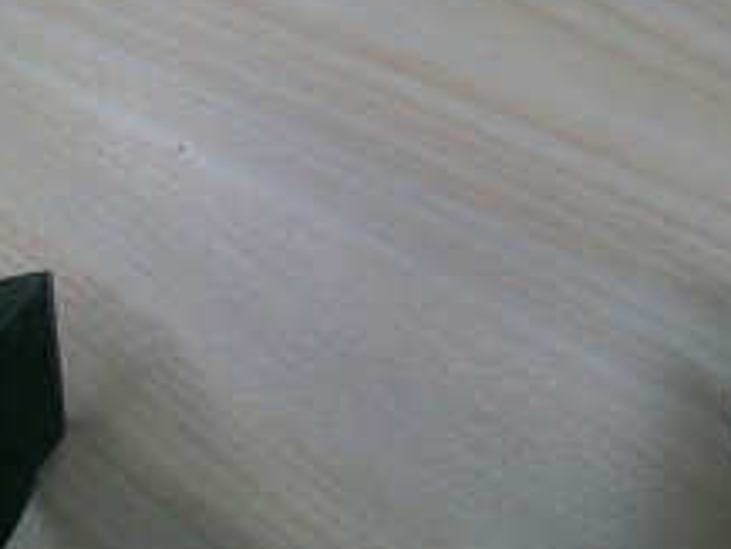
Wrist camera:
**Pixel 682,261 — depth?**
Approximately 11.3 cm

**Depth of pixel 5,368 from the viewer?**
Approximately 7.0 cm

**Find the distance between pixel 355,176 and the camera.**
Approximately 11.7 cm

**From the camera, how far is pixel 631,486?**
Approximately 9.8 cm

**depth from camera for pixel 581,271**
Approximately 11.1 cm

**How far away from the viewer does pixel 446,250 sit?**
Approximately 11.2 cm

